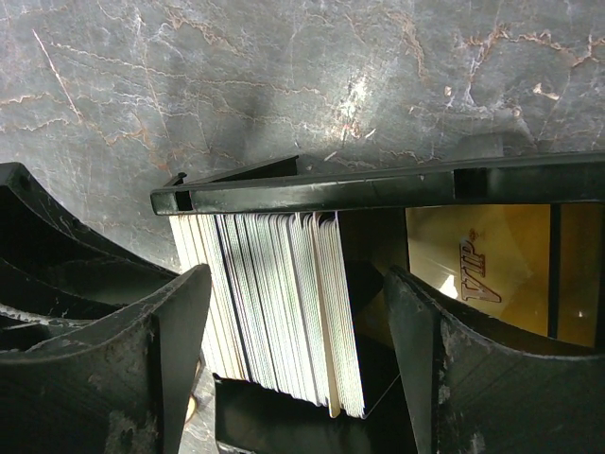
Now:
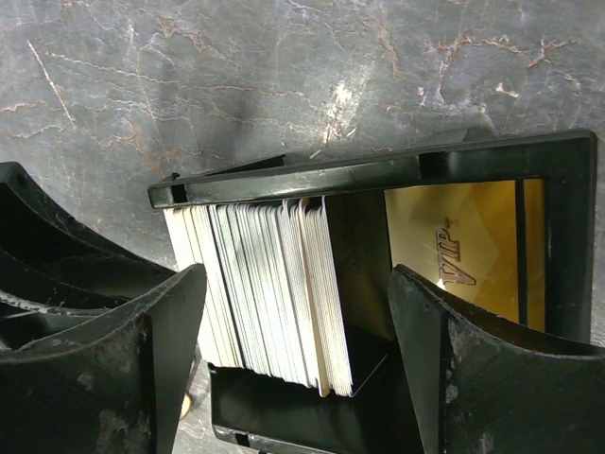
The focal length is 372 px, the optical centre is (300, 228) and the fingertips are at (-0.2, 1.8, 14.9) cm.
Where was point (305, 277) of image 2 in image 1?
[317, 291]
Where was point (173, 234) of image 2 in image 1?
[178, 242]
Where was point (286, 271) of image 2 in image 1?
[297, 285]
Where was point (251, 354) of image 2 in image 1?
[258, 367]
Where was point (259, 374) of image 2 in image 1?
[266, 388]
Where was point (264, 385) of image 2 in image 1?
[270, 399]
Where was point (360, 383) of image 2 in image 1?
[372, 404]
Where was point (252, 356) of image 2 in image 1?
[259, 369]
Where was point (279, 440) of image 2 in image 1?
out of view
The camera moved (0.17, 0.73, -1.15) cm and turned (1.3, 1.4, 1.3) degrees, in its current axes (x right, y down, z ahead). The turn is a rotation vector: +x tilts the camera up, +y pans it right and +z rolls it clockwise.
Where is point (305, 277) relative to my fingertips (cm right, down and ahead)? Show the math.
Same point in image 1: (317, 291)
Lens distortion: small
Corrected for the turn = (317, 291) rotated by (-1.3, -1.4, -1.3) degrees = (309, 299)
Parallax in y = 299 − 277 = 22 px
Pixels from centre = 299 − 228 = 71 px
Depth = (focal length × move down − pixels from centre × move ahead) / parallax = (372 × 0.73 − 71 × (-1.15)) / 22 = (271.56 − (-81.65)) / 22 = 353.21 / 22 = 16.1 cm
Right of the camera = (x − centre x) × depth / focal length = (305 − 300) × 16.1 / 372 = 0.2 cm
Down from the camera = (y − centre y) × depth / focal length = (277 − 228) × 16.1 / 372 = 2.1 cm
Offset = (right, down, depth) − fingertips = (0.2, 2.1, 16.1) − (-0.2, 1.8, 14.9) = (0.4, 0.3, 1.2) cm
Between the fingers? maybe
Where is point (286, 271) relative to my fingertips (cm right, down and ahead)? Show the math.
Same point in image 1: (297, 285)
Lens distortion: small
Corrected for the turn = (297, 285) rotated by (-1.3, -1.4, -1.3) degrees = (289, 294)
Parallax in y = 294 − 271 = 23 px
Pixels from centre = 294 − 228 = 66 px
Depth = (focal length × move down − pixels from centre × move ahead) / parallax = (372 × 0.73 − 66 × (-1.15)) / 23 = (271.56 − (-75.9)) / 23 = 347.46 / 23 = 15.1 cm
Right of the camera = (x − centre x) × depth / focal length = (286 − 300) × 15.1 / 372 = -0.6 cm
Down from the camera = (y − centre y) × depth / focal length = (271 − 228) × 15.1 / 372 = 1.7 cm
Offset = (right, down, depth) − fingertips = (-0.6, 1.7, 15.1) − (-0.2, 1.8, 14.9) = (-0.4, -0.1, 0.2) cm
Between the fingers? yes
